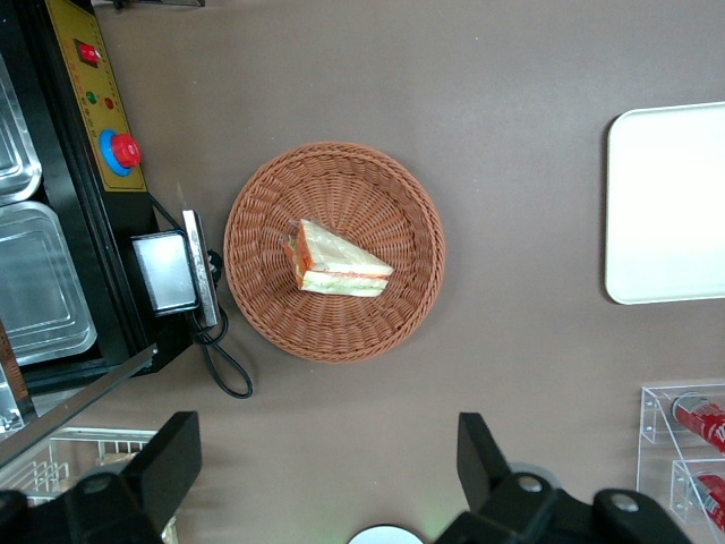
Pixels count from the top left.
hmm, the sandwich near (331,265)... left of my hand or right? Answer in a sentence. Horizontally, the sandwich near (331,265) is offset from the gripper to the left.
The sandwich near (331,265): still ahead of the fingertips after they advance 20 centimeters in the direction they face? yes
